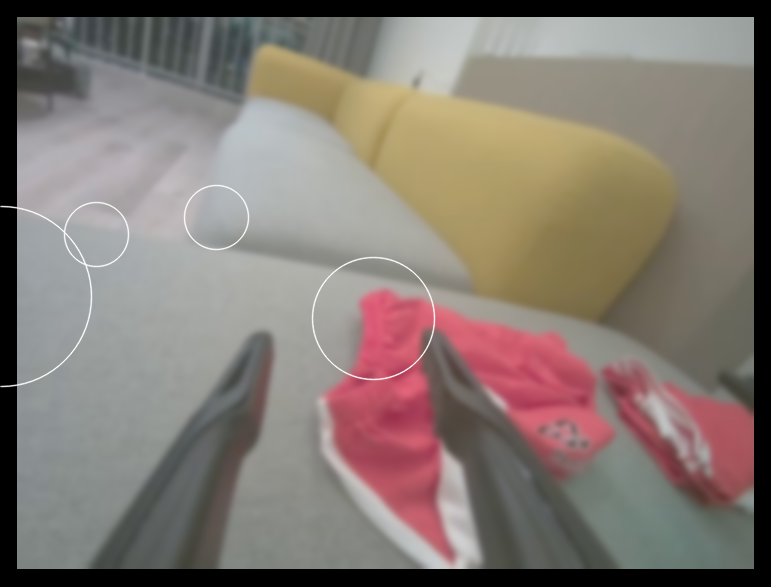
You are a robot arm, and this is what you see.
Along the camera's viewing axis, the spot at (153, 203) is 1.325 m out.
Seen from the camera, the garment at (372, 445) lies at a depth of 0.222 m.
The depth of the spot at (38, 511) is 0.147 m.
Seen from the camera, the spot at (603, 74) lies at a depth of 1.105 m.
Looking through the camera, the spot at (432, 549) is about 0.207 m away.
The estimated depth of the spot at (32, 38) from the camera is 1.959 m.
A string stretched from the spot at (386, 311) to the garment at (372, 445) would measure 0.139 m.
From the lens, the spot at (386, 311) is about 0.338 m away.
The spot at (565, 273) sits 0.815 m from the camera.
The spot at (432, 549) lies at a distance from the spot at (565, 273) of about 0.721 m.
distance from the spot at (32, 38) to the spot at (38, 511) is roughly 3.102 m
